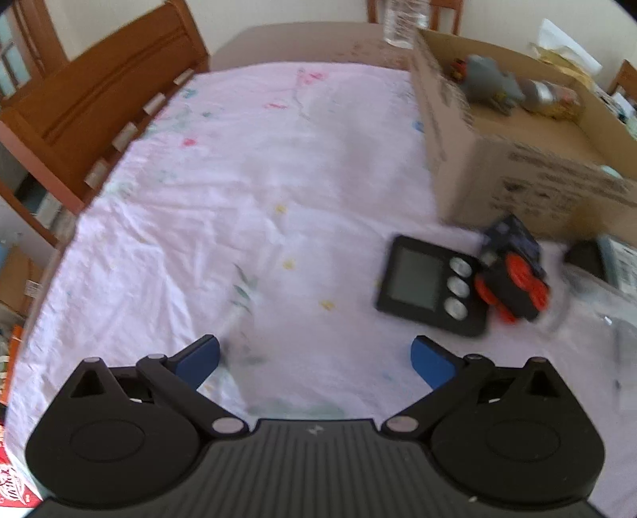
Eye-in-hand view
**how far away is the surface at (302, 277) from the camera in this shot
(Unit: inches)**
6.7 in

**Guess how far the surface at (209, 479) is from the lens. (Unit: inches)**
1.6 in

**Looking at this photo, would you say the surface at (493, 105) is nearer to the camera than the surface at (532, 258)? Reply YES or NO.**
NO

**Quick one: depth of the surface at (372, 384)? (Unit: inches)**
5.5 in

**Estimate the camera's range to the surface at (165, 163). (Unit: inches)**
9.2 in

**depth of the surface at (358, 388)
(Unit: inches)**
5.5 in

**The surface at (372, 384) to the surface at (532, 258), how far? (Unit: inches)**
4.4 in

